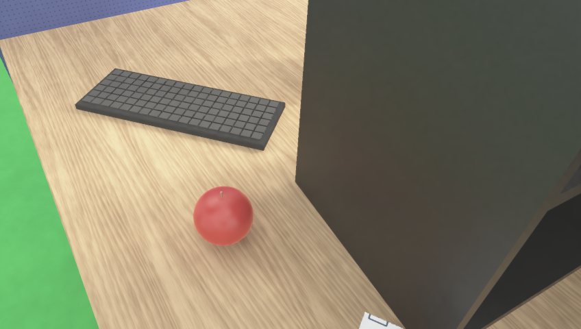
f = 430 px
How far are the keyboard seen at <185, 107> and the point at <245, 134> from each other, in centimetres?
Approx. 13cm
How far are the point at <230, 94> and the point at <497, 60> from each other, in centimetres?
Approx. 58cm
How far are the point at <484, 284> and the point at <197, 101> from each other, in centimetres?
Approx. 58cm
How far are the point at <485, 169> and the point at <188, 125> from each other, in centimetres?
Approx. 53cm
